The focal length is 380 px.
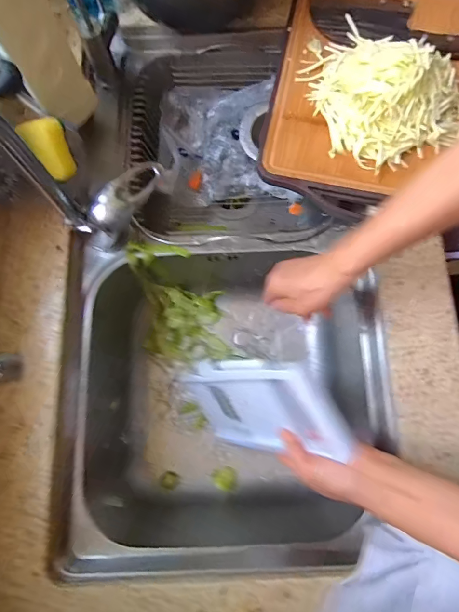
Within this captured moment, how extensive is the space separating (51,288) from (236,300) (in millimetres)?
315

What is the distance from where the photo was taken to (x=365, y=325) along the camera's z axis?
516mm

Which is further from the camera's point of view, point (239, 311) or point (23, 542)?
point (239, 311)

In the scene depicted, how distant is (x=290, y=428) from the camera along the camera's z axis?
1.479ft

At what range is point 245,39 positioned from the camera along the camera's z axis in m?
0.59

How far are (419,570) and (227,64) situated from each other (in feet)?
2.39

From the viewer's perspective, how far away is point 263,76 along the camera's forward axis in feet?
2.02

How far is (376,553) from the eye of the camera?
41.1 centimetres

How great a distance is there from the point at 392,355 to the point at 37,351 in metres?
0.44

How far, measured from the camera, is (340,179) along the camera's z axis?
498 mm

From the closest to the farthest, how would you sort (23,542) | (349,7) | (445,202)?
(445,202) → (23,542) → (349,7)

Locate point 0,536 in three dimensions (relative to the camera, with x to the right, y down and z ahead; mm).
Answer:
(-255, 256, 439)

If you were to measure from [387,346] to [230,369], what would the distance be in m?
0.20

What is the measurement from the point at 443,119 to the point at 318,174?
0.19m

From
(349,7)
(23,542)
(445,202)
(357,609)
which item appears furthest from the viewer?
(349,7)

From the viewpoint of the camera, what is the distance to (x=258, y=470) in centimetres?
65.0

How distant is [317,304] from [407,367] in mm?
151

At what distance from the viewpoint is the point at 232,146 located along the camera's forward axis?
2.167 ft

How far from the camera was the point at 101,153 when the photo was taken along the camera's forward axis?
24.57 inches

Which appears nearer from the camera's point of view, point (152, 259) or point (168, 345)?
point (152, 259)

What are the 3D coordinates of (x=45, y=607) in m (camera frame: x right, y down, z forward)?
(-0.200, 0.327, 0.430)

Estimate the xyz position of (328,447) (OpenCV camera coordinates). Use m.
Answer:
(0.106, 0.151, 0.408)

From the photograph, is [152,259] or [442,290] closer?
[442,290]
